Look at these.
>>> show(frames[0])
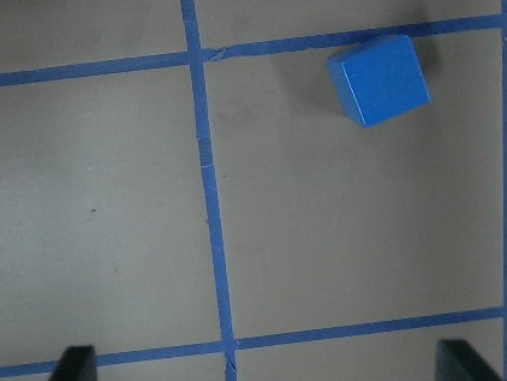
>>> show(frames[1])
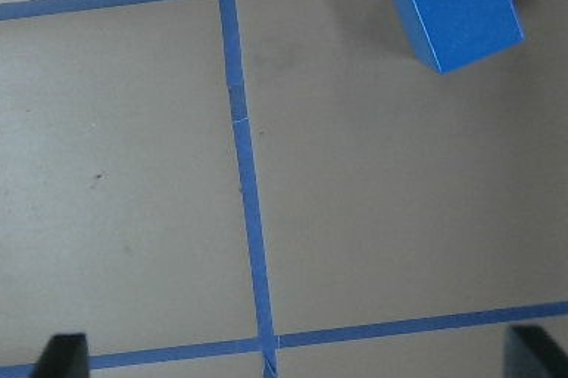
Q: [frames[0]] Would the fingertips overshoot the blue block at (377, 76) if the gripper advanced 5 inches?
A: no
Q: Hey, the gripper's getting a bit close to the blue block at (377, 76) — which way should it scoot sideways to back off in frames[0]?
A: left
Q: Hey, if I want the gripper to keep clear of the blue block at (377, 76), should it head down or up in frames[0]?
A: down
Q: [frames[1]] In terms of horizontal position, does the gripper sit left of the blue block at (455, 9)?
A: yes
